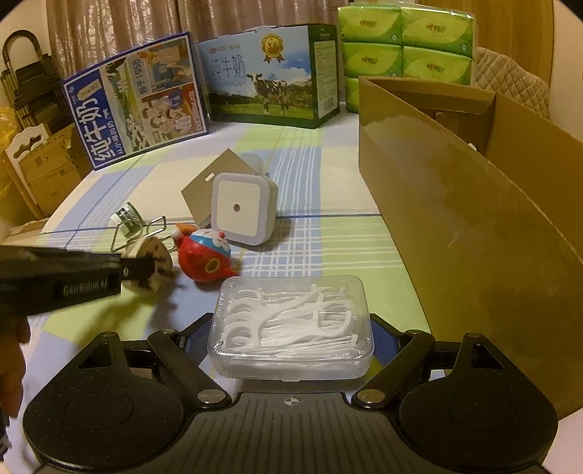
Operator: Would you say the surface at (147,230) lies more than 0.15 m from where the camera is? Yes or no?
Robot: yes
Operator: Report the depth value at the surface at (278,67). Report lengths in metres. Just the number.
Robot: 0.399
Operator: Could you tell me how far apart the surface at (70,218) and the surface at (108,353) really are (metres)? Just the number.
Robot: 0.430
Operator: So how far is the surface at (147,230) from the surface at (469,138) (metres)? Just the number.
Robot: 0.445
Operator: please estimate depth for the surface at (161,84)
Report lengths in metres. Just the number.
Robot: 0.396
